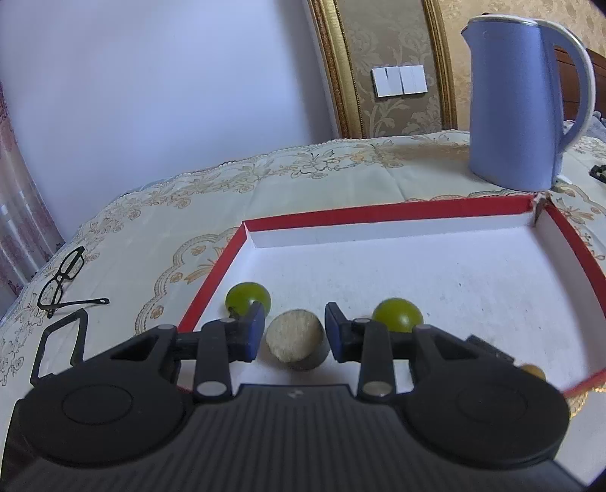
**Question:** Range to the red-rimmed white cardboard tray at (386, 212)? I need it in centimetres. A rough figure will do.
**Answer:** About 26 cm.

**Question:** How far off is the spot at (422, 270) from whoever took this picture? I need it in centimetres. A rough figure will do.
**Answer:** It's 22 cm away.

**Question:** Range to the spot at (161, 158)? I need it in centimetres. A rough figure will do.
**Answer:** Estimated at 86 cm.

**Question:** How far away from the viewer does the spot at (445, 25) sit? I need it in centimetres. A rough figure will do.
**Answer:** 61 cm or so.

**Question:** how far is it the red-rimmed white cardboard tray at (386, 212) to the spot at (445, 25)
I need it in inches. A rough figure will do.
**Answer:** approx 34 in

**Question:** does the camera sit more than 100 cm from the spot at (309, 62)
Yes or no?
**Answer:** No.

